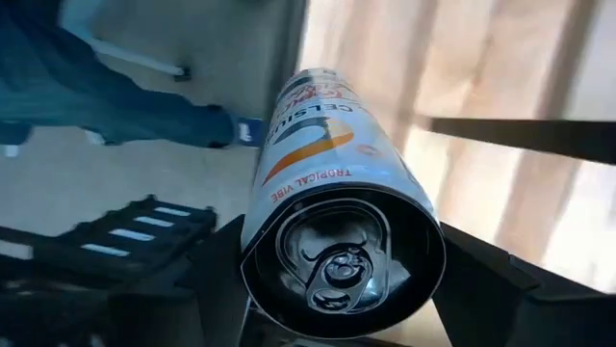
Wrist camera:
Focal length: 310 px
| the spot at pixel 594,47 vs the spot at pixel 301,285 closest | the spot at pixel 301,285 |
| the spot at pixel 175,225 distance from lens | 40 cm |
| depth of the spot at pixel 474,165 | 25 cm |
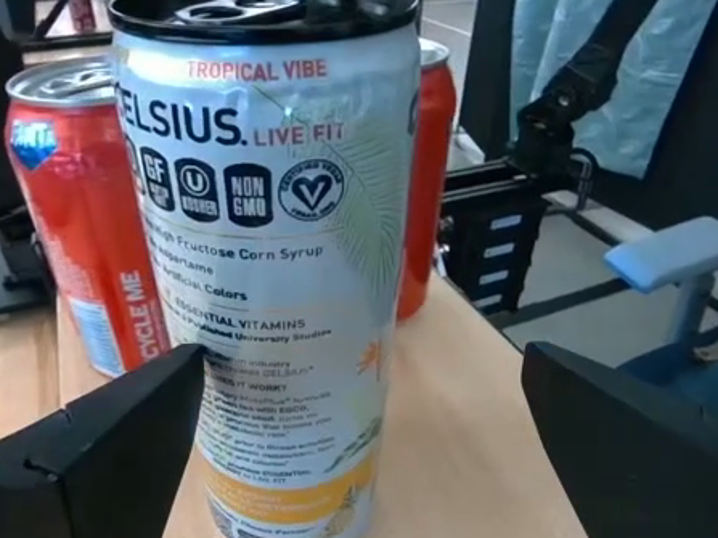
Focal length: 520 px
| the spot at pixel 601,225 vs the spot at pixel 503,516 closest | the spot at pixel 503,516 |
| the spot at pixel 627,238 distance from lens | 229 cm |
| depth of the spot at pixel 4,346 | 44 cm |
